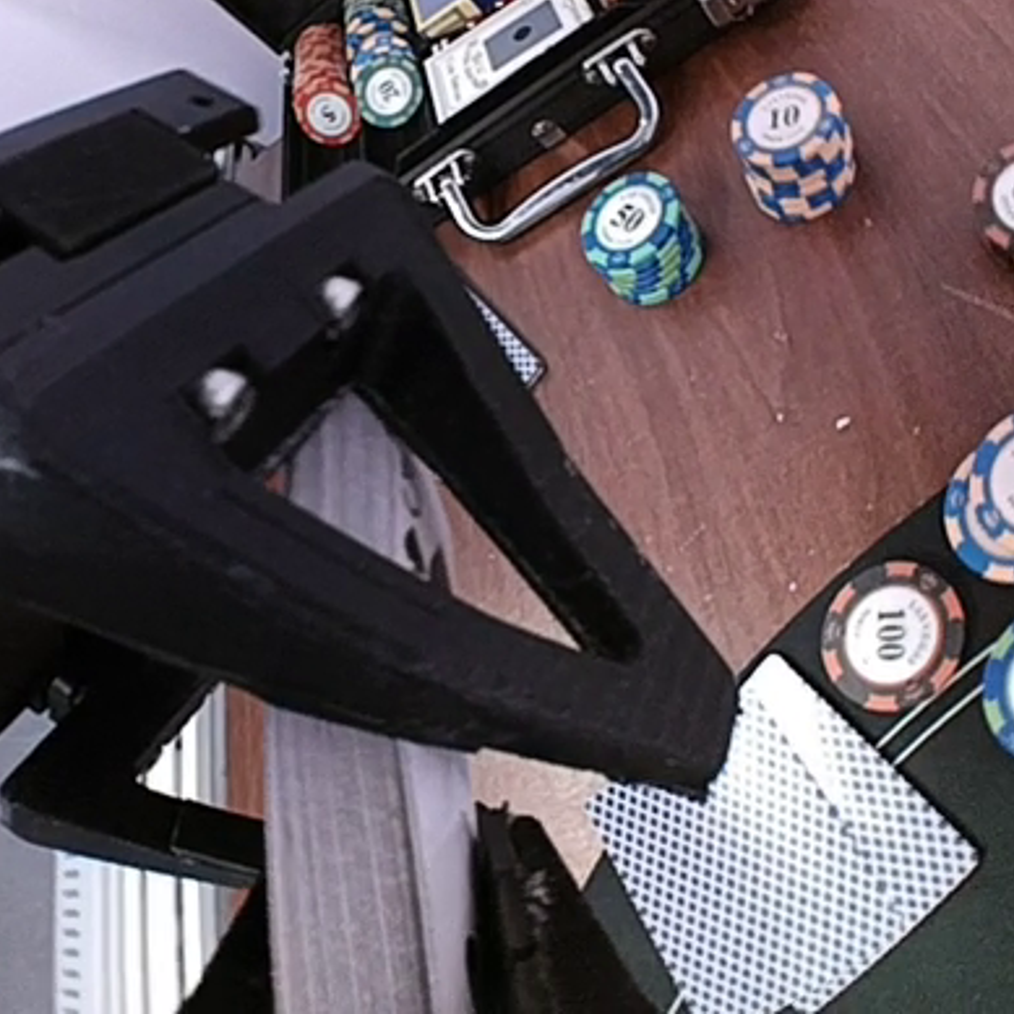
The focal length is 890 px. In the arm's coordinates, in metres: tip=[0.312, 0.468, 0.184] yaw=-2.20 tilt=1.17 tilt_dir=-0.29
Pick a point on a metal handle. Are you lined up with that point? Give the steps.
Metal handle: at (624, 61)
Where the gripper would land if it went straight down: (803, 867)
Error right in the picture: about 0.015 m, after correcting for the viewing angle (in raw pixels, the point is left of the landing spot)
Error up in the picture: about 0.297 m
Picture right, in the arm's axes = (cos(yaw), sin(yaw)) = (cos(-2.20), sin(-2.20)) = (-0.589, -0.808)
Picture up, in the arm's axes = (-sin(yaw), cos(yaw)) = (0.808, -0.589)
Move = error right * picture right + error up * picture up = 0.015 * (-0.589, -0.808) + 0.297 * (0.808, -0.589) = (0.231, -0.187) m
Goal = tip + move = (0.312, 0.468) + (0.231, -0.187) = (0.543, 0.281) m
Length of the move = sqrt(0.231^2 + (-0.187)^2) = 0.297 m
Lined up (within 0.02 m)? 0.297 >= 0.02, so no
